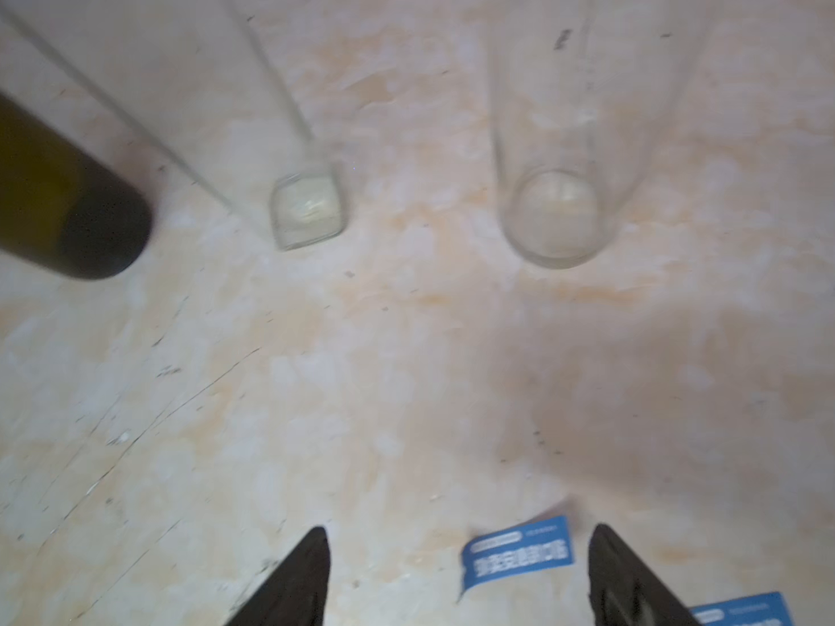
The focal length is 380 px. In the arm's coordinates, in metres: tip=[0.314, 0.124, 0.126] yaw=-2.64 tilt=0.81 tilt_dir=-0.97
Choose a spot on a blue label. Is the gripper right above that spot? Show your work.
Blue label: pixel (517, 553)
Spot straight below the gripper: (478, 514)
Offset right in the picture: about 0.020 m
Offset up in the picture: about -0.017 m
Picture right, in the arm's axes = (cos(yaw), sin(yaw)) = (cos(-2.64), sin(-2.64)) = (-0.877, -0.481)
Picture up, in the arm's axes = (-sin(yaw), cos(yaw)) = (0.481, -0.877)
Move = offset right * picture right + offset up * picture up = 0.020 * (-0.877, -0.481) + (-0.017) * (0.481, -0.877) = (-0.026, 0.005) m
New position = tip + move = (0.314, 0.124) + (-0.026, 0.005) = (0.288, 0.129) m
Length of the move = sqrt((-0.026)^2 + 0.005^2) = 0.026 m
Lined up (within 0.02 m)? 0.026 >= 0.02, so no
